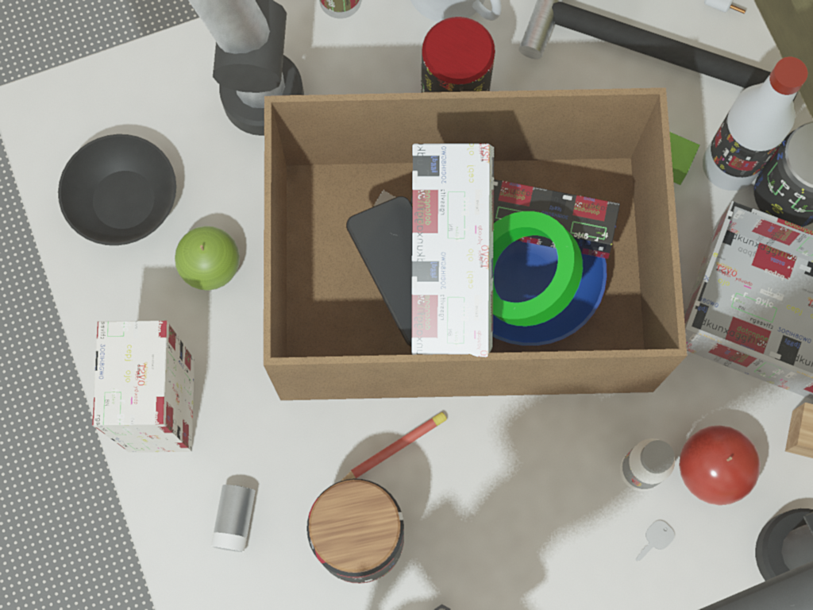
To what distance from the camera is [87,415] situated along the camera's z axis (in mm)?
2226

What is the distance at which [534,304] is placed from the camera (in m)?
1.245

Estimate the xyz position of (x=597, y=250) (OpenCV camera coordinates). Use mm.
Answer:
(189, -54, 1319)

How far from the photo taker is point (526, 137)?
135.5 centimetres

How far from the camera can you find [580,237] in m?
1.299

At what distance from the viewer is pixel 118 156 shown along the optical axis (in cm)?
140.8

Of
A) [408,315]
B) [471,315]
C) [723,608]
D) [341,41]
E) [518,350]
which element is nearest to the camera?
[723,608]

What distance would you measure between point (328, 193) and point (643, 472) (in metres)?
0.440

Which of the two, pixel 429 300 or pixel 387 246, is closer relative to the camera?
pixel 429 300

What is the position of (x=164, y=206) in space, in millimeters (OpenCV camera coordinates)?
(-252, -102, 1389)

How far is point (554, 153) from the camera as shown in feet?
4.598

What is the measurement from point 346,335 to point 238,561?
25.1cm

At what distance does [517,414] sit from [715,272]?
25.7 centimetres

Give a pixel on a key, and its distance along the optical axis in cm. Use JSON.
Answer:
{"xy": [656, 538], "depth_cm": 131.6}

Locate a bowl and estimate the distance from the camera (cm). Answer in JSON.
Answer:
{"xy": [117, 190], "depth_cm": 140.9}

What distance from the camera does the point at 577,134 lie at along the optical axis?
1.351 meters

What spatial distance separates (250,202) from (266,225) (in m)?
0.192

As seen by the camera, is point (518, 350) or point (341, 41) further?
point (341, 41)

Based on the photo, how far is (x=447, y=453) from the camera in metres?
1.341
